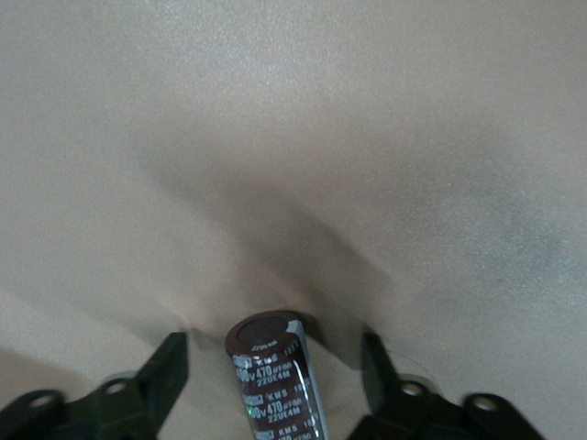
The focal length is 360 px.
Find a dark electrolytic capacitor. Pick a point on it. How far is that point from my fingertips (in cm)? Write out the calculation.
Where the fingertips would meet: at (274, 358), depth ≈ 16.4 cm
Dark electrolytic capacitor: at (266, 346), depth ≈ 12.5 cm
Forward = object depth - fingertip depth = 12.5 - 16.4 = -3.9 cm
Right of the fingertips ≈ 0.0 cm
Down from the fingertips ≈ -1.9 cm
Straight-line distance = sqrt(forward^2 + right^2 + down^2) = sqrt((-3.9)^2 + 0.0^2 + (-1.9)^2) = 4.3 cm
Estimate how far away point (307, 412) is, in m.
0.133
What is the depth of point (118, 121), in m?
0.130
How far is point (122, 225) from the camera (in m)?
0.141
